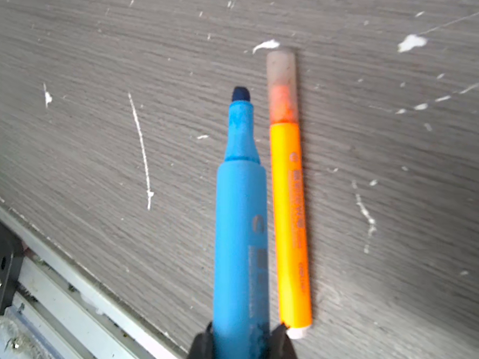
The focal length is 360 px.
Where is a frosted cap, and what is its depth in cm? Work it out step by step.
Position in the image: (282, 96)
Edge pixels: (280, 49), (284, 122)
Size in the image = √((284 − 280)² + (122 − 49)²) = 73 px
Real size ≈ 3.6 cm
Depth = focal length × real size ÷ size in the image = 360 × 3.6 ÷ 73 = 17.8 cm
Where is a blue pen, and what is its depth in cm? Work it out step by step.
Position in the image: (239, 296)
Edge pixels: (215, 275), (268, 275)
Size in the image = 268 − 215 = 53 px
Real size ≈ 1.3 cm
Depth = focal length × real size ÷ size in the image = 360 × 1.3 ÷ 53 = 8.8 cm
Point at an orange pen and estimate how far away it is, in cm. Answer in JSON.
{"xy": [286, 150], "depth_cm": 18.1}
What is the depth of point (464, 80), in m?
0.156
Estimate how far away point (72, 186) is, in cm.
28.2
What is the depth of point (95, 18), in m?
0.283
